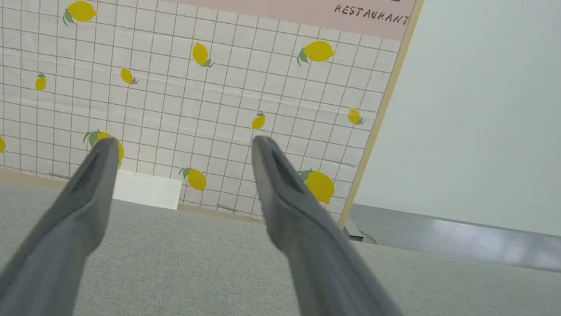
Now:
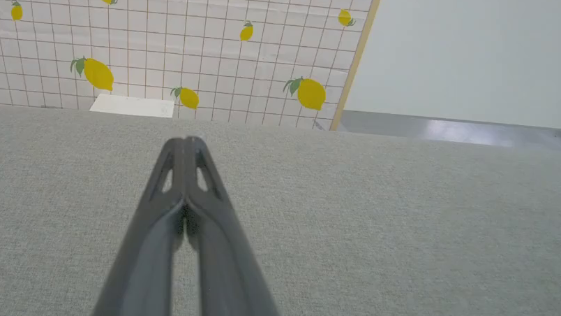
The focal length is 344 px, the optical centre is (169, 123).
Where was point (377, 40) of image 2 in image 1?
[385, 137]
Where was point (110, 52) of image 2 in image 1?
[124, 128]
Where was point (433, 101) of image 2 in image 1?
[442, 201]
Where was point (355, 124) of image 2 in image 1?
[363, 218]
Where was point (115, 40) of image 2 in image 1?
[130, 118]
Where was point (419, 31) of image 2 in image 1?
[426, 132]
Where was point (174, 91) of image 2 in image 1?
[182, 171]
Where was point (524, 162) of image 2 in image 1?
[544, 291]
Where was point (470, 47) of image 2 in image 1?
[477, 151]
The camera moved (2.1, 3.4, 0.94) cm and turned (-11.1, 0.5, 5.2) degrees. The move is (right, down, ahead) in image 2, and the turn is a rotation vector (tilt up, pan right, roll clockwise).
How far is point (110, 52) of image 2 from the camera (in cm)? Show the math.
Same point in image 1: (124, 128)
Lens distortion: small
With the camera's turn undone = (124, 128) rotated by (11.1, -0.5, -5.2) degrees = (118, 65)
Shift in y = 65 − 52 = 13 px
Pixels from centre = 65 − 123 = -58 px
Depth = (focal length × move down − pixels from centre × move ahead) ÷ shift = (344 × 3.4 − (-58) × 0.94) ÷ 13 = (1169.6 − (-54.52)) ÷ 13 = 1224.12 ÷ 13 = 94.2 cm
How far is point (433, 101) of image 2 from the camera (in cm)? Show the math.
Same point in image 1: (442, 201)
Lens distortion: too large to triangulate
Depth ≈ 113.7 cm
